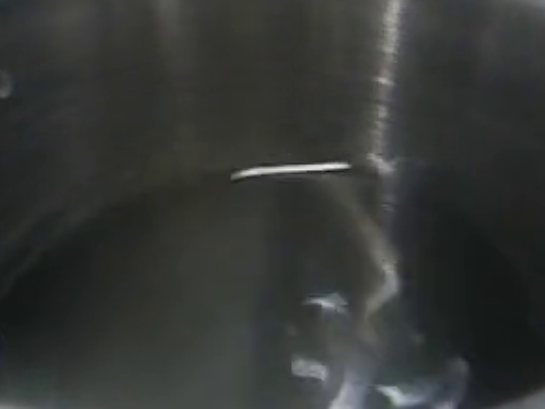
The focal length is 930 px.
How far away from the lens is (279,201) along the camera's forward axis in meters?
0.15

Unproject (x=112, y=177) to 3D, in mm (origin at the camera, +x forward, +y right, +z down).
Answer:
(143, -25, -4)

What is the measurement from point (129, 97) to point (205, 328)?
40mm

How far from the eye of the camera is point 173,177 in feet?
0.48

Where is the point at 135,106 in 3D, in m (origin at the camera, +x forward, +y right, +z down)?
(0.139, -0.021, -0.015)

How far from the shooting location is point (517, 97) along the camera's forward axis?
122 millimetres

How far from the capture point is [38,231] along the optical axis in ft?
0.46

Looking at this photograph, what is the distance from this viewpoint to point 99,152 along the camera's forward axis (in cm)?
14.0

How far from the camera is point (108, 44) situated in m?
0.13

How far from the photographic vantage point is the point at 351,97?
0.14 metres

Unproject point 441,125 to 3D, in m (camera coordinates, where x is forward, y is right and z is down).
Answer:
(0.134, 0.024, -0.011)

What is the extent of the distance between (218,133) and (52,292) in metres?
0.04

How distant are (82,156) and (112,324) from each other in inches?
1.10

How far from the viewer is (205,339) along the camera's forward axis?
0.15m

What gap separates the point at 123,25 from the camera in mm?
131

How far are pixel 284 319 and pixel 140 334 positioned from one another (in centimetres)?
2.3

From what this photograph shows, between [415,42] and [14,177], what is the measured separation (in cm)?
6.0
